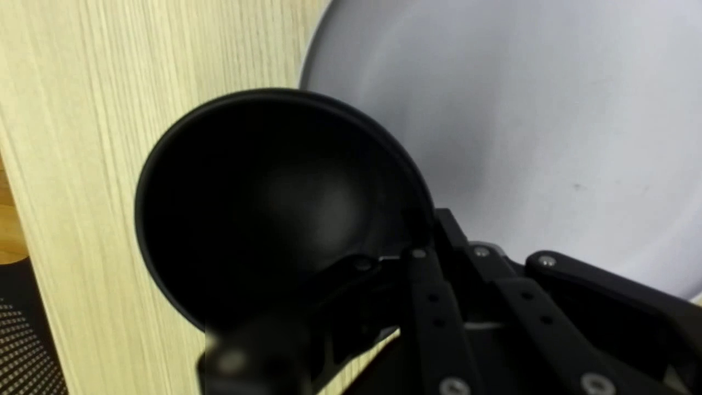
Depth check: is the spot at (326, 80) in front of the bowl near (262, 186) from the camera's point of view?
No.
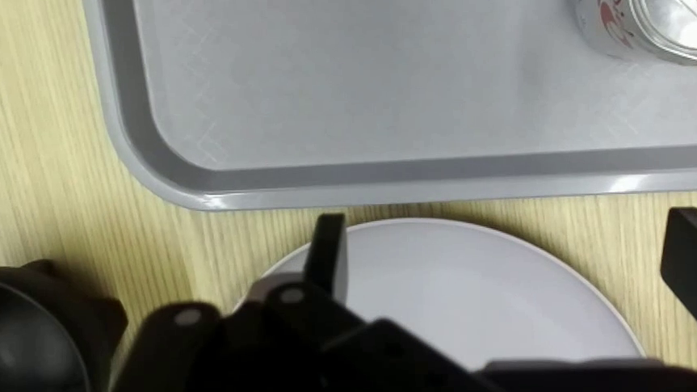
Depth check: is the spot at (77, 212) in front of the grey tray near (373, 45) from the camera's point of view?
No.
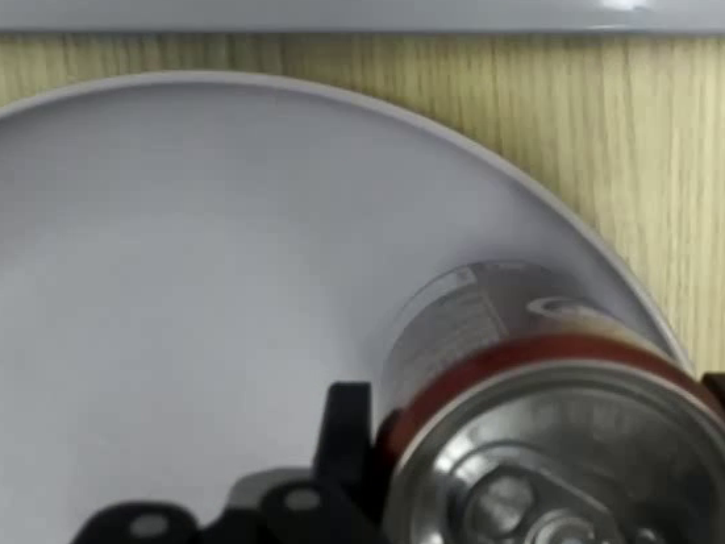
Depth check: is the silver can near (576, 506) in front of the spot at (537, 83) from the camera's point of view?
Yes.
